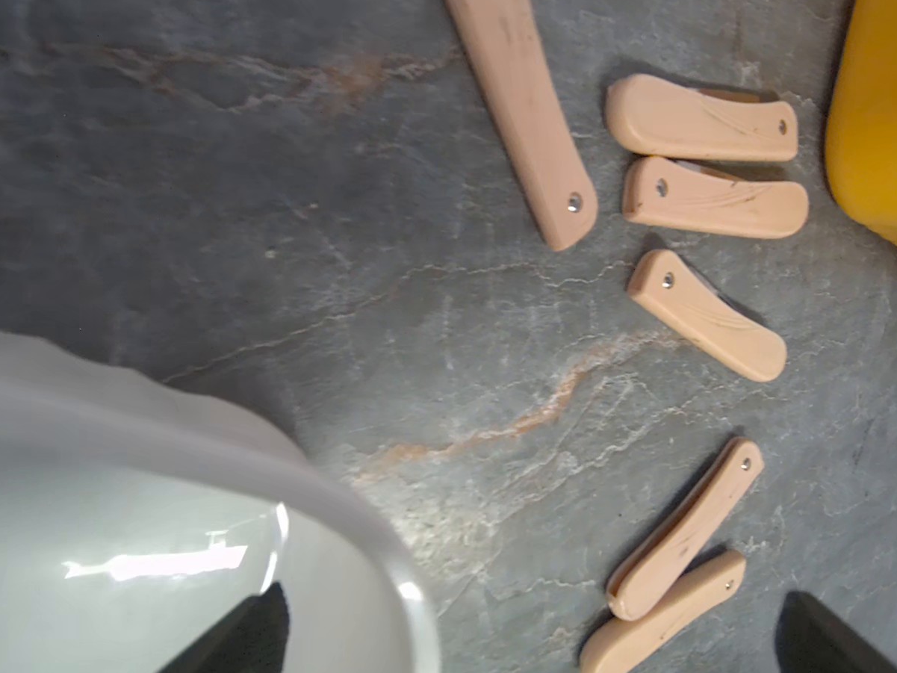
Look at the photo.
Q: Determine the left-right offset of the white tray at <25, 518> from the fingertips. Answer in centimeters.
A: I'd say 10.8 centimeters left.
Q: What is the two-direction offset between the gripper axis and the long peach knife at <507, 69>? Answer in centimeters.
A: You'd move 0.2 centimeters left and 8.8 centimeters up.
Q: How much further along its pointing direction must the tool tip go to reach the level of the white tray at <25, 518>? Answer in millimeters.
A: Around 20 millimeters to go.
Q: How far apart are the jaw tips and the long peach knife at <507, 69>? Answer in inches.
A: 5.0 inches from the fingertips.
